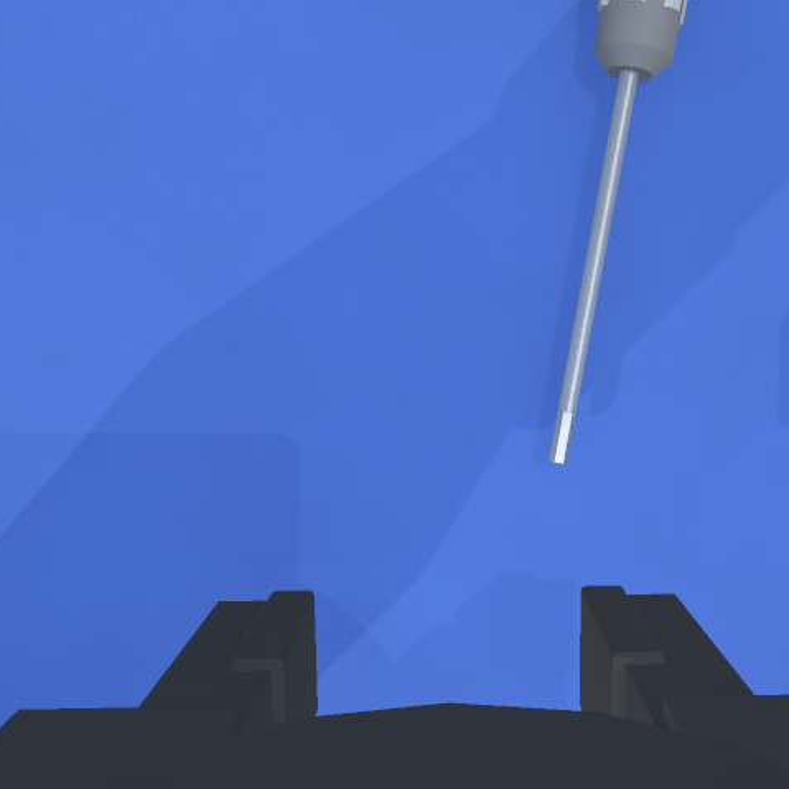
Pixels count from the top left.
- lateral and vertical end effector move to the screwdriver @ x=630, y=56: Right: 3.2 centimeters; up: 10.0 centimeters
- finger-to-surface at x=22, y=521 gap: 9.3 centimeters
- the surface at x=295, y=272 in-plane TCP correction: Left: 3.0 centimeters; up: 6.3 centimeters
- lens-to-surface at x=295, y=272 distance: 15.8 centimeters
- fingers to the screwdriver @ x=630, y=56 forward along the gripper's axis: 2.0 centimeters
